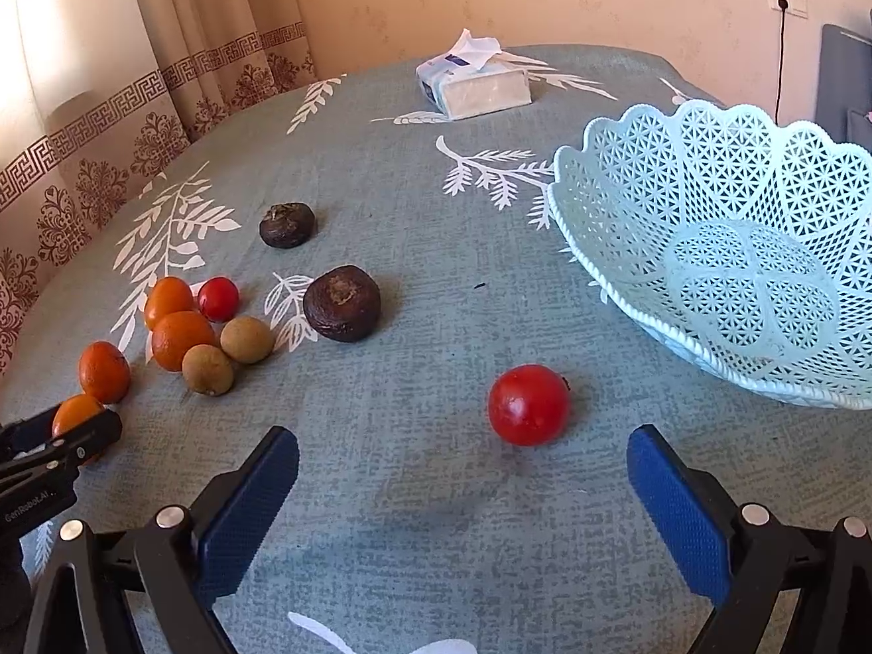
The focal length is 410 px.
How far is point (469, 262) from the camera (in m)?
0.220
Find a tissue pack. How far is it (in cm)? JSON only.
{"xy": [474, 87], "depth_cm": 35.4}
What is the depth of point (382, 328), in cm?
19.6
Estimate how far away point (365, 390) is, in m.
0.170
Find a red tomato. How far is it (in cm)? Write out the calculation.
Position in the image: (528, 404)
Edges: (486, 408), (571, 403)
Span in pixels = sqrt((571 - 486)^2 + (408 - 403)^2) = 85 px
True span: about 2.9 cm
Depth = focal length * true span / span in pixels = 410 * 2.9 / 85 = 14.0 cm
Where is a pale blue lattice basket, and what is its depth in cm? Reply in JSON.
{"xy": [762, 253], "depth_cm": 17.5}
